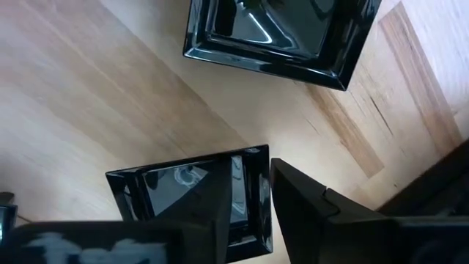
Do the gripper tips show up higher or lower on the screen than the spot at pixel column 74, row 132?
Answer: lower
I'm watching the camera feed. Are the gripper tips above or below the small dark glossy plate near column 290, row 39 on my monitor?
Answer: below
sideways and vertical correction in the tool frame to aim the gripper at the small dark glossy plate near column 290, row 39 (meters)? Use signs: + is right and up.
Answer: (+0.012, +0.057)
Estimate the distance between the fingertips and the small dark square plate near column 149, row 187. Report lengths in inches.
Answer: 1.9
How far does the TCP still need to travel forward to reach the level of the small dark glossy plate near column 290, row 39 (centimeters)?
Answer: 0.6
